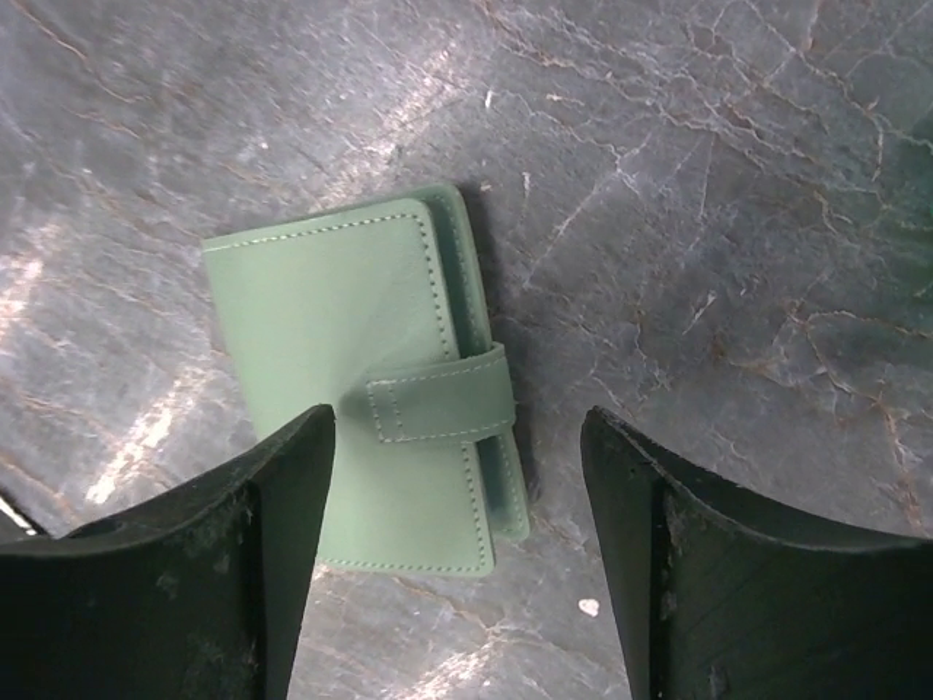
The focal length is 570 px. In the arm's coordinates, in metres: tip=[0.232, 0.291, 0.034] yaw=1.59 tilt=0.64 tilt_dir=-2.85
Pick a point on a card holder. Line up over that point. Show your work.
Card holder: at (352, 309)
Spot straight below the gripper: (456, 419)
Error right in the image ≈ -0.028 m
Error up in the image ≈ 0.028 m
Image right, in the arm's axes = (cos(yaw), sin(yaw)) = (cos(1.59), sin(1.59)) = (-0.019, 1.000)
Image up, in the arm's axes = (-sin(yaw), cos(yaw)) = (-1.000, -0.019)
Move = error right × image right + error up × image up = -0.028 × (-0.019, 1.000) + 0.028 × (-1.000, -0.019) = (-0.027, -0.029) m
Goal = tip + move = (0.232, 0.291) + (-0.027, -0.029) = (0.205, 0.262) m
Length of the move = √((-0.027)² + (-0.029)²) = 0.040 m
Lined up before moving (within 0.02 m)? 0.040 ≥ 0.02, so no
